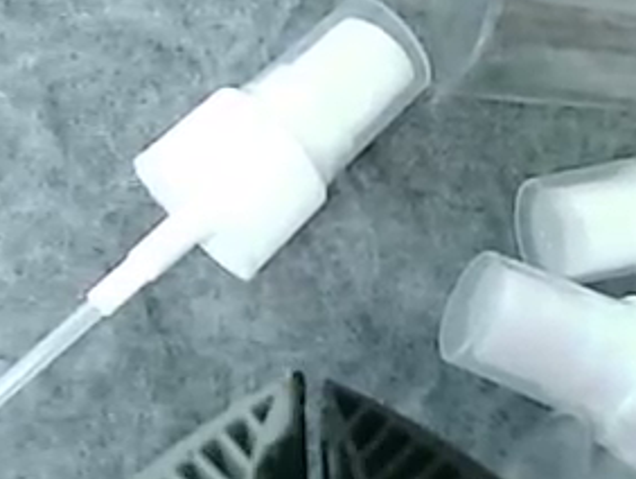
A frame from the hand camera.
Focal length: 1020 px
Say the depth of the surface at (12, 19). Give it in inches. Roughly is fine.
I'd say 7 in.
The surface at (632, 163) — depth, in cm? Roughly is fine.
Maybe 16 cm.
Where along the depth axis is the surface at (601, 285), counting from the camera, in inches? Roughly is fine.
The depth is 7 in.
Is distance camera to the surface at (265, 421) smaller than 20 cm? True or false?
true
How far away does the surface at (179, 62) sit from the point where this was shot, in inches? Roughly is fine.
Depth: 7 in.
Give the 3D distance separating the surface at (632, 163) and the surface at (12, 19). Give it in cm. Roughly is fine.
Around 10 cm.
